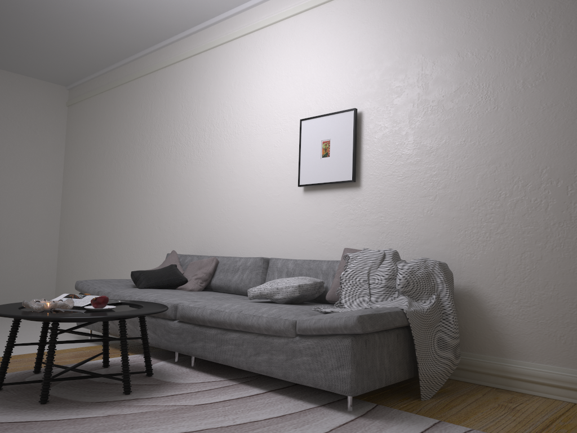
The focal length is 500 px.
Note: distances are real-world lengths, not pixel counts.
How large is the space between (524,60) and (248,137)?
2.55 m

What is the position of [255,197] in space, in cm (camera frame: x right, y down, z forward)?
(-49, -19, 463)

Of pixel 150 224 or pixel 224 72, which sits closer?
pixel 224 72

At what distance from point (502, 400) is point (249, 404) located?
1405mm

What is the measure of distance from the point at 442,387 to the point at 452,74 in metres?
2.05

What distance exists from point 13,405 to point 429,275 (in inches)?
91.4

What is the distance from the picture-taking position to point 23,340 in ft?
13.9

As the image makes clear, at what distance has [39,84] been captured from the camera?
7.25m

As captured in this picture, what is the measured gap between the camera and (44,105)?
7.30 m

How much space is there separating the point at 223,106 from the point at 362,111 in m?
1.75

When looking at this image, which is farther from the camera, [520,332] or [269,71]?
[269,71]

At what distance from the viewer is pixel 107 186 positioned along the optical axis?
21.4 feet

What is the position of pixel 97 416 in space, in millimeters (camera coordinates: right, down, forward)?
(-961, 912, 2278)

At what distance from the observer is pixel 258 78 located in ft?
15.5

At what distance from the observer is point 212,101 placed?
5170mm

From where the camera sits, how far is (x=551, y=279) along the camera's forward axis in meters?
2.90

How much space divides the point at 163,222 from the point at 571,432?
4460 mm

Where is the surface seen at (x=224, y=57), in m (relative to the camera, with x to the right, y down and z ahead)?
(-0.86, -1.63, 5.10)

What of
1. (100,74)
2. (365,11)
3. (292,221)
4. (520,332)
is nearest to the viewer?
(520,332)

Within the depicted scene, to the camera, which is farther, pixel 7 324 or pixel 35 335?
pixel 7 324

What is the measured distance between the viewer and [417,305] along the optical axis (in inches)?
112

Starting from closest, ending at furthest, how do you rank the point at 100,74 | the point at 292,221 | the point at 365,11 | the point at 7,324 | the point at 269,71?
the point at 365,11
the point at 292,221
the point at 269,71
the point at 7,324
the point at 100,74

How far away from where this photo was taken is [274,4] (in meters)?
4.66
